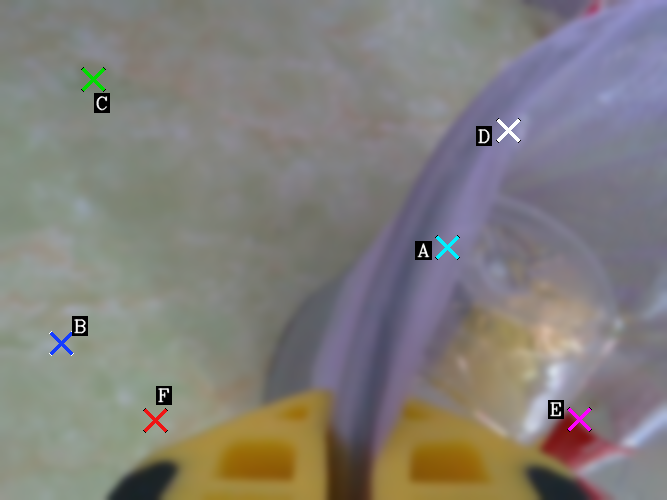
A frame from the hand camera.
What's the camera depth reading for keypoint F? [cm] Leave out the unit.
32

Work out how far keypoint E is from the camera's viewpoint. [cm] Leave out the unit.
23

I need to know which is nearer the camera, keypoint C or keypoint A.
keypoint A

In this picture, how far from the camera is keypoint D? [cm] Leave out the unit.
9

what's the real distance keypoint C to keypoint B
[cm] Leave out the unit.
19

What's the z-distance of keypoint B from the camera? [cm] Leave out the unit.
31

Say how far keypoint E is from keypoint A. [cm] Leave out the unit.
20

